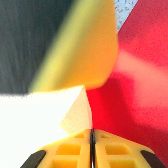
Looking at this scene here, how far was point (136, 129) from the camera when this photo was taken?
0.10 metres

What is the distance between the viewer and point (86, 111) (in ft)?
0.41

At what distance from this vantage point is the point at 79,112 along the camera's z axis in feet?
0.42

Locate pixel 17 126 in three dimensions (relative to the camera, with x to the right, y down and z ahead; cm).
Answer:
(-8.4, 5.4, 17.5)

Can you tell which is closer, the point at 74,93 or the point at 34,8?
the point at 34,8

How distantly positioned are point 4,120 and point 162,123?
0.19m

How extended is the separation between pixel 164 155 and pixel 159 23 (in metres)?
0.10

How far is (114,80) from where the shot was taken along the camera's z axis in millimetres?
116

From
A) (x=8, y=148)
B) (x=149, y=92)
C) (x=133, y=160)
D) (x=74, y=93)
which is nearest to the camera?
(x=133, y=160)

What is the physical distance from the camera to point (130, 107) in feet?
0.35

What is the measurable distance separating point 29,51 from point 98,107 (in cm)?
9.6

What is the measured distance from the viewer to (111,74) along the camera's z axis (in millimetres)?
119

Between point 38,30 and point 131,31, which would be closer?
point 38,30

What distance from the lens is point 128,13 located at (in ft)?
0.39

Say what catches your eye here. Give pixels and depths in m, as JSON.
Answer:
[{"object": "sheet", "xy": [153, 87], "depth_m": 0.099}]

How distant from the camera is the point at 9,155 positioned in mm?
174

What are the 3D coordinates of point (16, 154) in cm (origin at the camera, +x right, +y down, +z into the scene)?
(-8.1, 8.5, 16.7)
